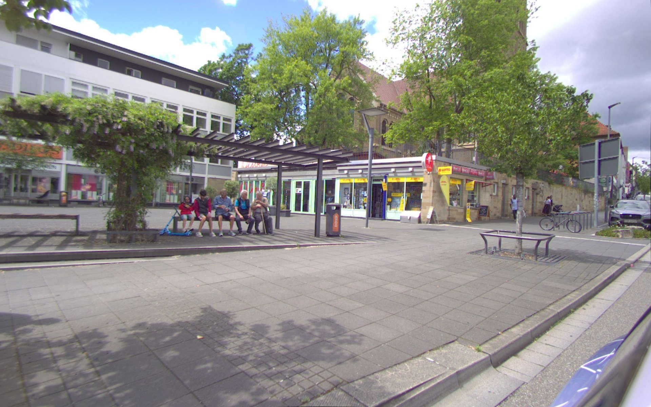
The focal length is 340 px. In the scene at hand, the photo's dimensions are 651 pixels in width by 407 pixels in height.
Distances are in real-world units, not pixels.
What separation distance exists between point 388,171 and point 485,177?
6.74 metres

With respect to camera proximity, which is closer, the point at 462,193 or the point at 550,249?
the point at 550,249

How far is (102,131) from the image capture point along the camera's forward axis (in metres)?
6.91

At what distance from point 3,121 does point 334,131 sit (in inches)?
969

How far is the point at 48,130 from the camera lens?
7.45m

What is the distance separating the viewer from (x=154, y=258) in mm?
6373

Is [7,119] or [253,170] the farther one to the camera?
[253,170]

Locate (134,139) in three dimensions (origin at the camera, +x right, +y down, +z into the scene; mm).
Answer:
(-3989, -1222, 7177)

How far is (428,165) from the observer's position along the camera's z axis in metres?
18.0

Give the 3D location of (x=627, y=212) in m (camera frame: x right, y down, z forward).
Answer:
(16.97, 0.69, 18.68)

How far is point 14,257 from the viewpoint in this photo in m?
5.52

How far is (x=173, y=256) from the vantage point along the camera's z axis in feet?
21.9

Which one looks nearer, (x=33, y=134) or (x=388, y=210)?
(x=33, y=134)

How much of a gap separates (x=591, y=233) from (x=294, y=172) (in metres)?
18.3

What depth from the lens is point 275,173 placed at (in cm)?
2739

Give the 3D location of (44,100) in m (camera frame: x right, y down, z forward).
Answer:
(-5.28, -1.81, 6.42)

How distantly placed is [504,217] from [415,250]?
59.4ft

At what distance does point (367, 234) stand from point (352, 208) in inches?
427

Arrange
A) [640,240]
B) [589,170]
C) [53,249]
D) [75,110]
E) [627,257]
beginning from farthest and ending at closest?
[589,170], [640,240], [627,257], [75,110], [53,249]

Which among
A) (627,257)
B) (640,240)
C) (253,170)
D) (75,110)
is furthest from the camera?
(253,170)

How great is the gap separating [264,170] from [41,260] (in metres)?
23.4

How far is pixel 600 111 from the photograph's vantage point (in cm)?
4985

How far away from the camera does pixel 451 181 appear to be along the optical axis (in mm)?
19582
